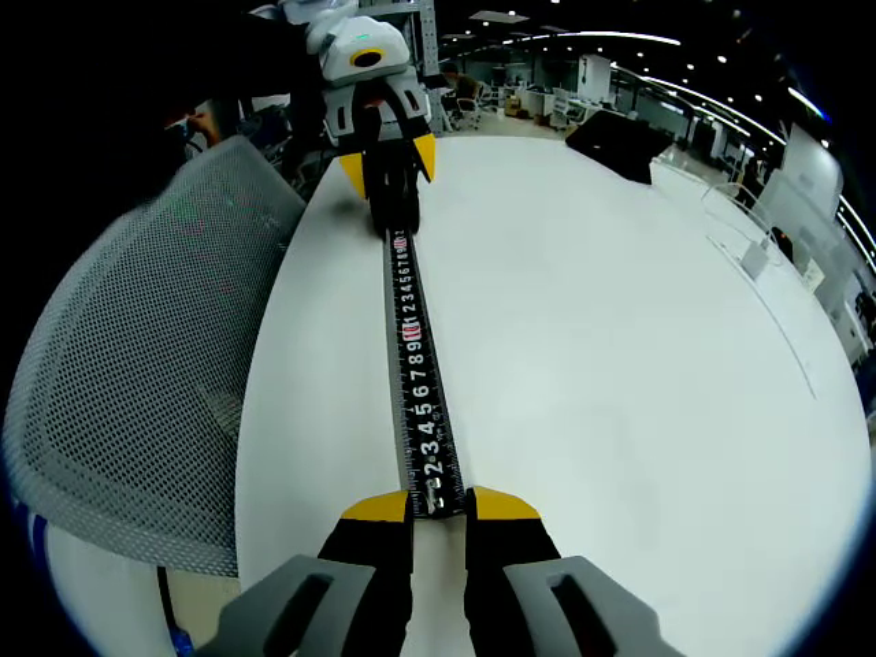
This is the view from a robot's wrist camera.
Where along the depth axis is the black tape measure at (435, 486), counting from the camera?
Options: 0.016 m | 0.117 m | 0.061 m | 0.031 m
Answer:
0.117 m
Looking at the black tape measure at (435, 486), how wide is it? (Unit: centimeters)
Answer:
2.4 cm.
